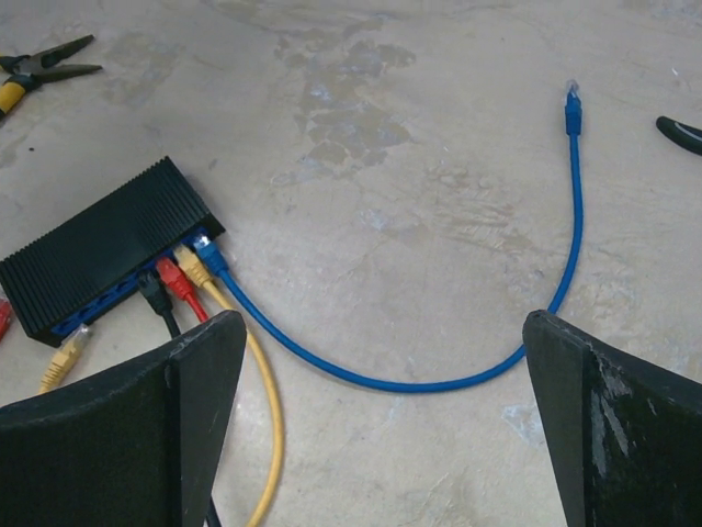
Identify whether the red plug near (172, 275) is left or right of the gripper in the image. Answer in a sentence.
The lateral correction needed for the red plug near (172, 275) is to the left.
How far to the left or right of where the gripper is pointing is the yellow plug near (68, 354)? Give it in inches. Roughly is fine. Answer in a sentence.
The left/right displacement of the yellow plug near (68, 354) relative to the tool tip is 8 in to the left.
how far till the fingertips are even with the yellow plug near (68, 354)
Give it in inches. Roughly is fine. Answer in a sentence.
To be level with the yellow plug near (68, 354), the gripper must still advance 4 in.
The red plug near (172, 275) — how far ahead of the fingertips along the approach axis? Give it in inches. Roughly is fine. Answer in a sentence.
The gripper's remaining advance to be level with the red plug near (172, 275) is 5 in.
